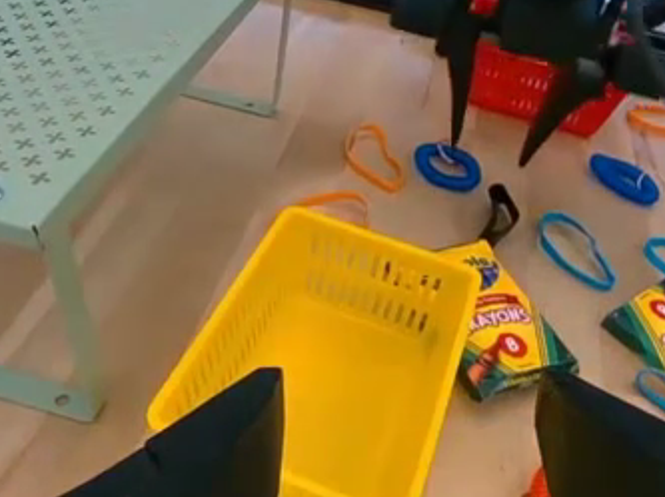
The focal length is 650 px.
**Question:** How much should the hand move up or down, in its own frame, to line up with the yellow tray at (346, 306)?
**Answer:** Down by 3.5 inches

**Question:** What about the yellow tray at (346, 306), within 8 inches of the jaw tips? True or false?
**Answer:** False

